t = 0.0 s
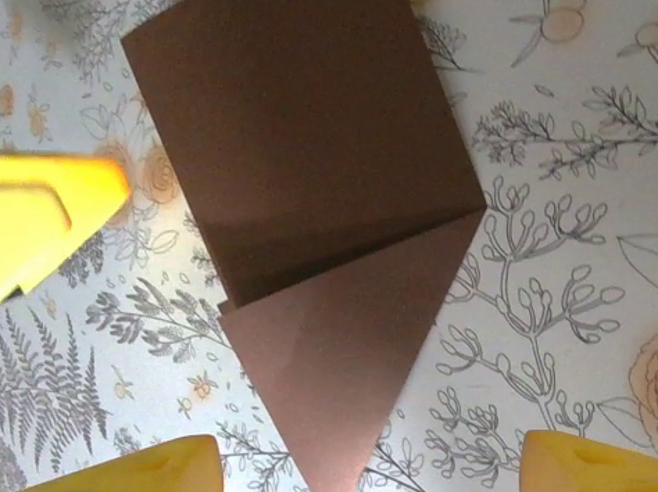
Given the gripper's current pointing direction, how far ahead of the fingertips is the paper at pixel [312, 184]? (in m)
Approximately 0.099 m.
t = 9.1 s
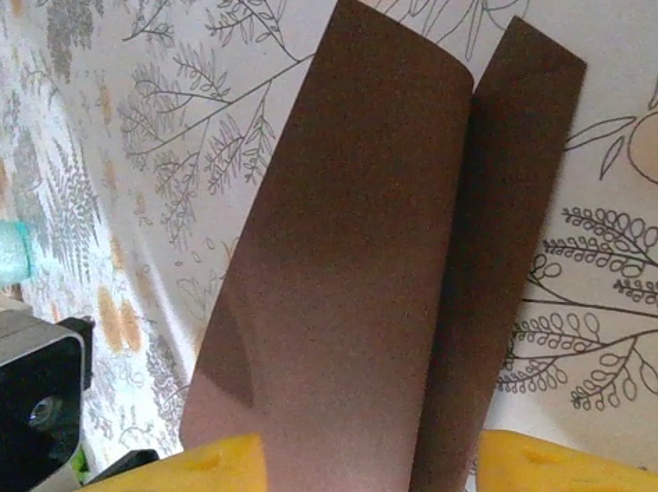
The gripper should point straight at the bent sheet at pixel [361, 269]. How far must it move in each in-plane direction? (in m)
Left 0.002 m and up 0.030 m.
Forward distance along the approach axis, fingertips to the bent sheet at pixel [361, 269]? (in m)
Approximately 0.013 m.
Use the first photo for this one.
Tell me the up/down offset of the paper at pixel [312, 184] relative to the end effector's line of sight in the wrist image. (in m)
Up 0.018 m.
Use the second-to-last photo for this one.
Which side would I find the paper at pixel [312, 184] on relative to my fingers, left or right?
Left.
